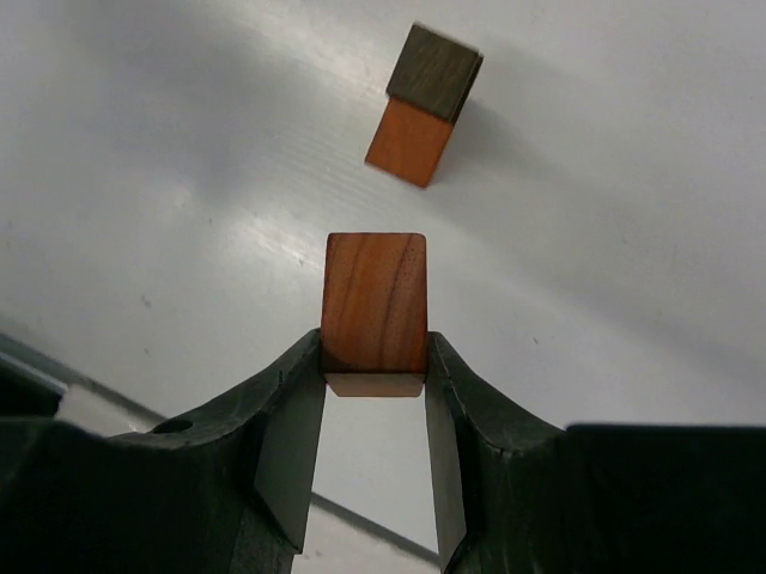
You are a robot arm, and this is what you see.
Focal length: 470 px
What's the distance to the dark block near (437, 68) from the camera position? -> Approximately 19.4 centimeters
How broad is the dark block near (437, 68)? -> Approximately 3.2 centimeters
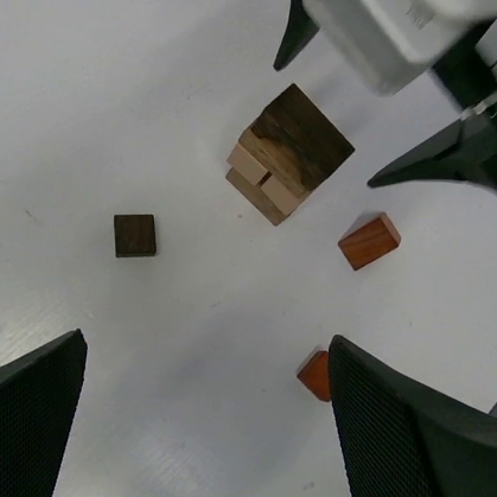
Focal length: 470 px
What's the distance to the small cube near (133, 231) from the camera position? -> Approximately 34.8 centimeters
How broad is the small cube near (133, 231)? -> Approximately 2.9 centimeters
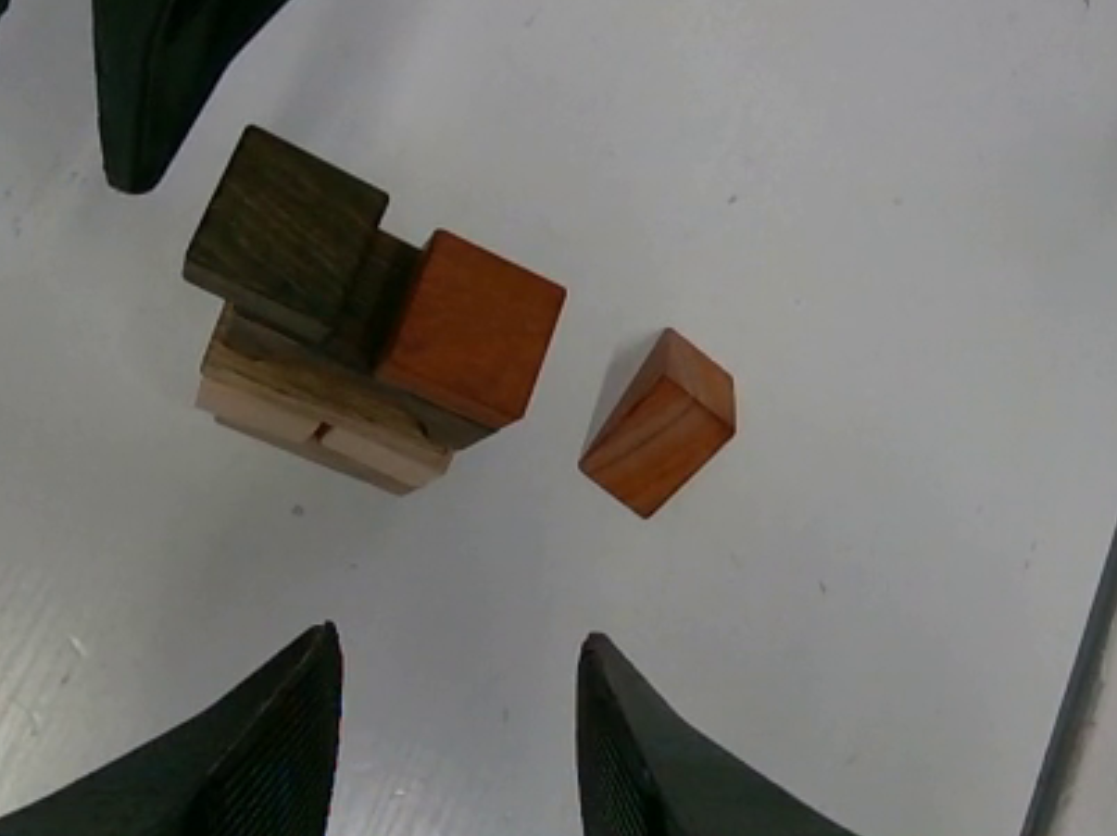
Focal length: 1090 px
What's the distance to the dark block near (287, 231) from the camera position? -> Approximately 20.3 centimeters
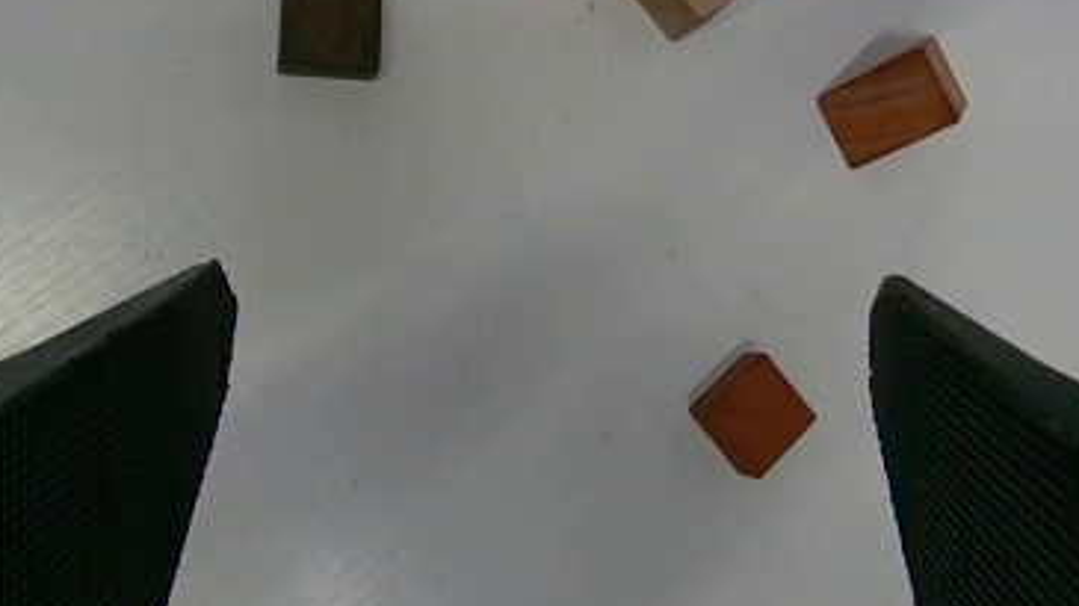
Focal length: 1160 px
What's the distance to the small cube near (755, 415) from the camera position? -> Approximately 37.8 centimeters
